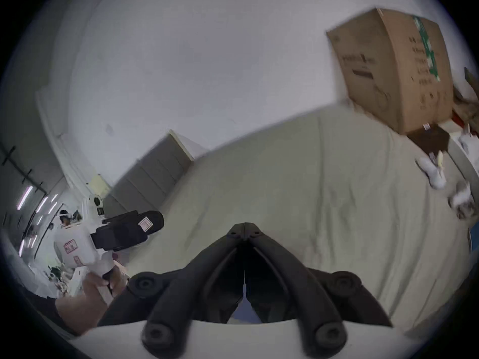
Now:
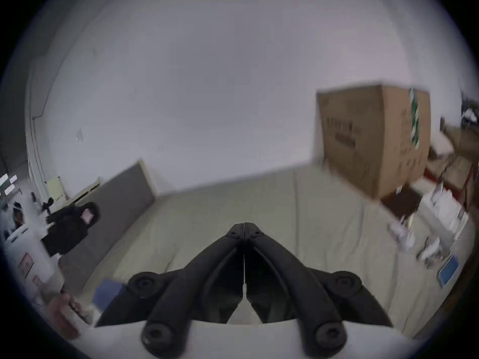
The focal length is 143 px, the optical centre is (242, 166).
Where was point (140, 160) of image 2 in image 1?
[170, 131]
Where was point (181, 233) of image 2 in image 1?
[215, 183]
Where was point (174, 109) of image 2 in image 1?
[190, 77]
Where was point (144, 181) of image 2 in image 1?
[178, 149]
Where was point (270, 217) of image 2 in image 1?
[295, 155]
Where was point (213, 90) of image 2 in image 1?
[221, 50]
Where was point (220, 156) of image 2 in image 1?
[243, 109]
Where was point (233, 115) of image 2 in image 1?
[247, 68]
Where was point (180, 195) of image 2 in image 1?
[213, 154]
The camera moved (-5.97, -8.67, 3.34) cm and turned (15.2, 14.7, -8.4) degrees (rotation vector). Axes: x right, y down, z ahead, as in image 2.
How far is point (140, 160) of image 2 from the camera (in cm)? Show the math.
Match in image 1: (170, 131)
Lens distortion: too large to triangulate
Estimated depth ≈ 110.1 cm
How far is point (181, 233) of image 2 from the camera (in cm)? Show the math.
Match in image 1: (215, 183)
Lens distortion: too large to triangulate
Estimated depth ≈ 65.5 cm
